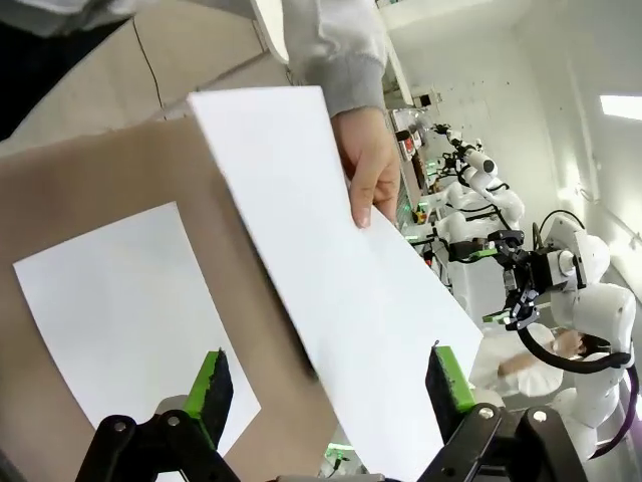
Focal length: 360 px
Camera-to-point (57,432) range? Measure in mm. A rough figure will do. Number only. 209
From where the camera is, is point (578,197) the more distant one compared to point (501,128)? No.
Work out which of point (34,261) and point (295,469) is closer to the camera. point (34,261)
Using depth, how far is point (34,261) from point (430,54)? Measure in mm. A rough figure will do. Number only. 5270
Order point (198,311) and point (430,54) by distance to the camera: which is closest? point (198,311)
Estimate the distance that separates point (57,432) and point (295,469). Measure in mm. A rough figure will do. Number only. 392
